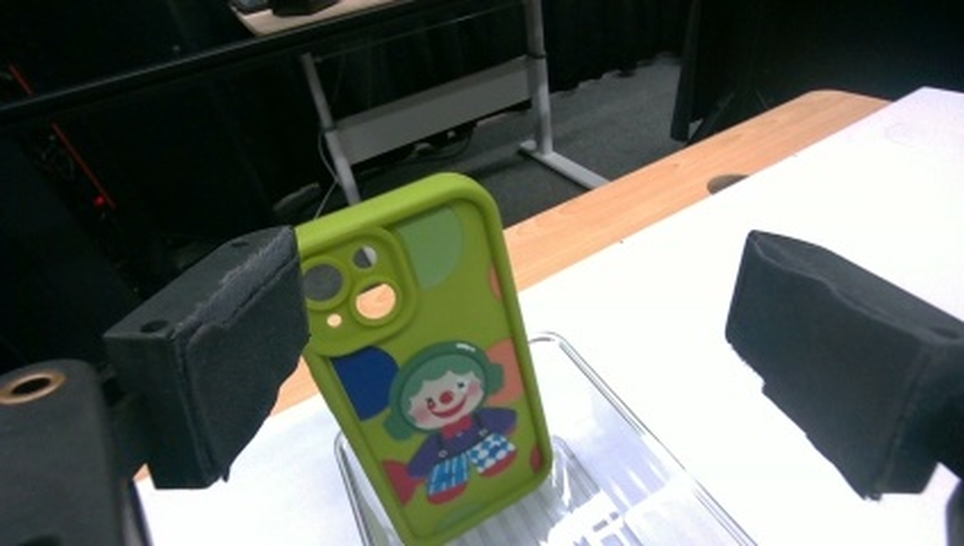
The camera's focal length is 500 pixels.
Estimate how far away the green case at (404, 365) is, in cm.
18.0
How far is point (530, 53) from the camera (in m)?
1.659
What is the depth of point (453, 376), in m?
0.184
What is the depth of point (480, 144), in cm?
208.0
